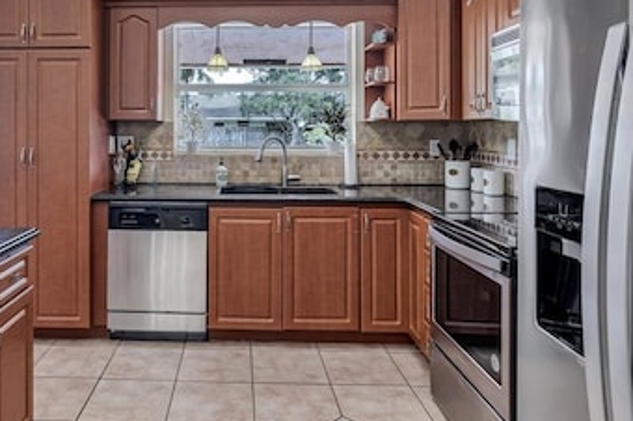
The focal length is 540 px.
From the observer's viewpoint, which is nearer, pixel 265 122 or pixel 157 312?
pixel 157 312

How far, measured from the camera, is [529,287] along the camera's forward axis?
4.95 feet

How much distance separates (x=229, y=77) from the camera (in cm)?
407

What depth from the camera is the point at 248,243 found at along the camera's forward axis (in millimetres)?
3435

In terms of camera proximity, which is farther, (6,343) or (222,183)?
(222,183)

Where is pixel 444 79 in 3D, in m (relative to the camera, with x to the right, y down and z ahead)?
(0.80, -0.87, 3.60)

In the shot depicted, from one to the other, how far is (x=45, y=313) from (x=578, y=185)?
3133mm

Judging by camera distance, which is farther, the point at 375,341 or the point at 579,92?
the point at 375,341

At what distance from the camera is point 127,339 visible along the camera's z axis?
136 inches

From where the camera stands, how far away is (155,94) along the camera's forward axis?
11.8 feet

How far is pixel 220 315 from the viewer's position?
3.46 m

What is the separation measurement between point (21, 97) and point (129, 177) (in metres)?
0.99

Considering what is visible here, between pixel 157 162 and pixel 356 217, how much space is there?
159 cm

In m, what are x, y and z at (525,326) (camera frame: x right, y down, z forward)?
(0.52, 0.29, 1.57)

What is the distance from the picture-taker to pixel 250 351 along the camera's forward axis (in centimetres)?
343

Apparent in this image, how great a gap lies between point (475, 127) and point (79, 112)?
2782mm

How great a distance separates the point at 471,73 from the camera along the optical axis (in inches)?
134

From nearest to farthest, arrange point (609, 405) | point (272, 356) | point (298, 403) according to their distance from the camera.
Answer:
point (609, 405)
point (298, 403)
point (272, 356)

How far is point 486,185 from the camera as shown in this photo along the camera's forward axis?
11.1ft

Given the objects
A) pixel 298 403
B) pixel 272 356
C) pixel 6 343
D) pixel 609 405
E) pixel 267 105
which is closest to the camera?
pixel 609 405

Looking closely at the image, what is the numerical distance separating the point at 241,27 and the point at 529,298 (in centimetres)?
319

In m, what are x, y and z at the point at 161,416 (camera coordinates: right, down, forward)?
(-0.75, 0.96, 2.59)

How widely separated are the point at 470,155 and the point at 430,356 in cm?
169
